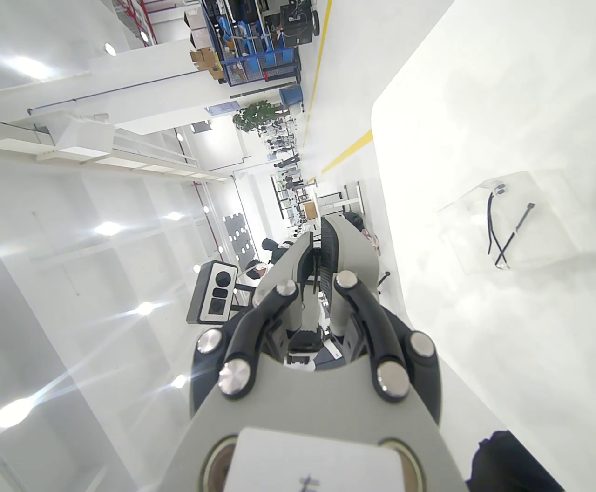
For my depth test, please say which of pixel (x=475, y=161) and pixel (x=152, y=29) is the farther object.
Answer: Pixel (x=152, y=29)
What's the depth of pixel (x=92, y=307) in this frame? Round it. Spell it out.
Answer: Eleven feet
I'm trying to figure out how much farther back pixel (x=244, y=172) is than pixel (x=144, y=384). Any idea? Round it. Spell it out.
Answer: Eleven feet
